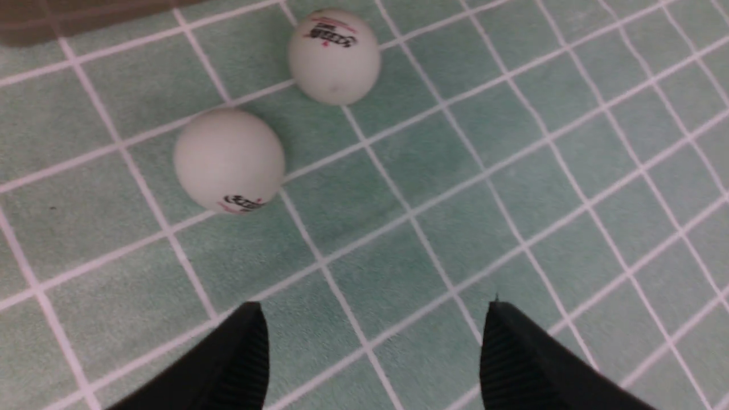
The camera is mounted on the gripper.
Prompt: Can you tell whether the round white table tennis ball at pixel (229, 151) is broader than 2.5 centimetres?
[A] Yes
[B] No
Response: A

